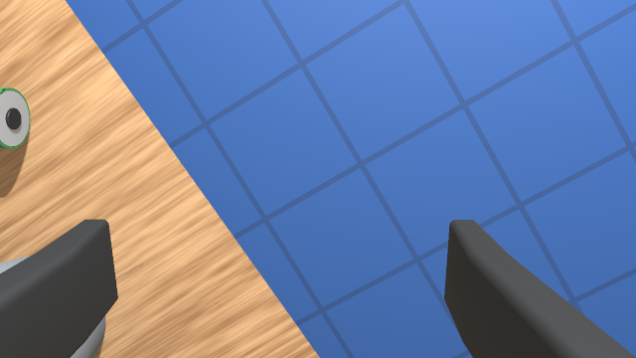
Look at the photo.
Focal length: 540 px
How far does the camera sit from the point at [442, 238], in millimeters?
234 mm.

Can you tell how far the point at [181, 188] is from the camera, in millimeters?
239 mm.

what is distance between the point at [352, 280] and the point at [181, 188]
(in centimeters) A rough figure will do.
9 cm.

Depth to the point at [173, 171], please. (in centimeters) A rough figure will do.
24 cm.

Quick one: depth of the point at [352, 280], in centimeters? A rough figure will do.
24 cm.

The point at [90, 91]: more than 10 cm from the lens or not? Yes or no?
Yes.

